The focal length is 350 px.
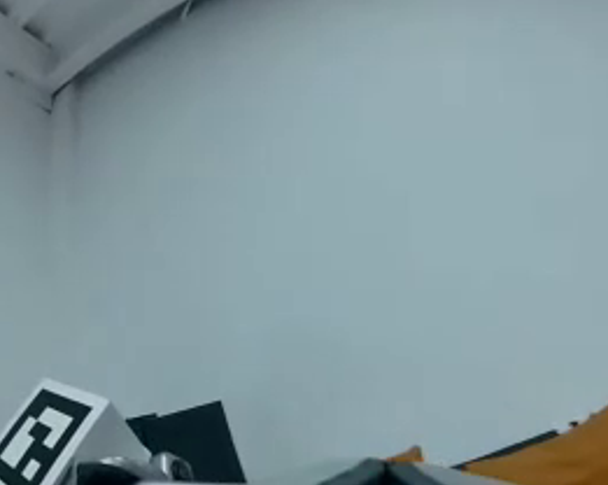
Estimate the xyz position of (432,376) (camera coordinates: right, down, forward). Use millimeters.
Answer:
(347, 373, 887)

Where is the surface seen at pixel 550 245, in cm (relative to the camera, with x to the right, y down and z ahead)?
(70.2, -0.5, 85.5)

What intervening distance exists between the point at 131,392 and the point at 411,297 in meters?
1.066

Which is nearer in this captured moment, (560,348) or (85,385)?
(560,348)

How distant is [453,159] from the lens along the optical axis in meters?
1.020

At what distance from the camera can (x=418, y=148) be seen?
1069 mm

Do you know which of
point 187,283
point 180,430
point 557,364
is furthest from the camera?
point 187,283

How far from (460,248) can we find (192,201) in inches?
37.23

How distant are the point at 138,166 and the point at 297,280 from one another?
877 mm

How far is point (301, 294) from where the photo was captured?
1083 millimetres

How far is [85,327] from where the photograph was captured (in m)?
1.379

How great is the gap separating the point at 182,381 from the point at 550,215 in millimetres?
1302

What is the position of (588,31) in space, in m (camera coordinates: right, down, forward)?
(0.999, -0.842, 0.961)

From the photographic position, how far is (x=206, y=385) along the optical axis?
44.36 inches

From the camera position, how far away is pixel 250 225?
3.956 feet

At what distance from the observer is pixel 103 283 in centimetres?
138.8

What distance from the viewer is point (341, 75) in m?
1.238

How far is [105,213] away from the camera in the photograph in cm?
147.3

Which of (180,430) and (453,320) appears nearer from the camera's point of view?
(453,320)

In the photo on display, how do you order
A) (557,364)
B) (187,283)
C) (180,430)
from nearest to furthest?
(557,364)
(180,430)
(187,283)

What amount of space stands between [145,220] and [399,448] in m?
1.212

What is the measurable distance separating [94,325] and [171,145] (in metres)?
0.769

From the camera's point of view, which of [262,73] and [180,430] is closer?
[180,430]
